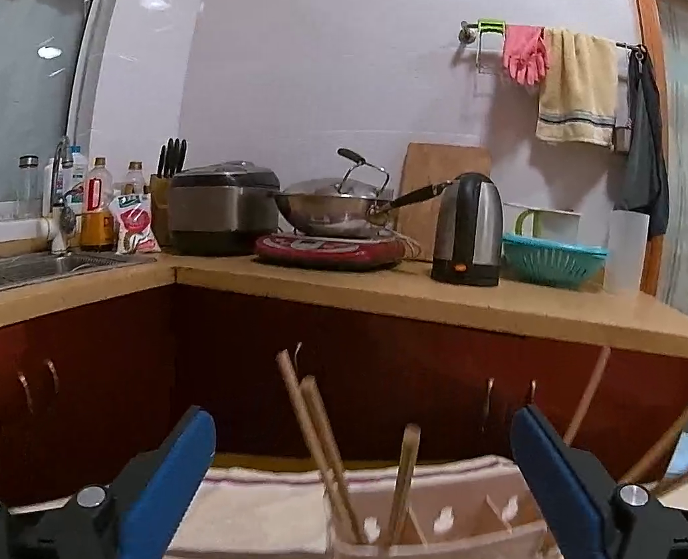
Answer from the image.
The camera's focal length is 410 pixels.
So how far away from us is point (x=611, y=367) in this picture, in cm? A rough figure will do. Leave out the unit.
57
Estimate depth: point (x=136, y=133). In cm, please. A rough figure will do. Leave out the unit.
131
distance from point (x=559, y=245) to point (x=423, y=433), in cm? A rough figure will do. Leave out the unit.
50
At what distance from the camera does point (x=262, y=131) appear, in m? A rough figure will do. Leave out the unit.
1.38
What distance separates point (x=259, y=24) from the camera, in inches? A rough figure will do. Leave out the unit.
53
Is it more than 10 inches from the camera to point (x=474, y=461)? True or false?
True
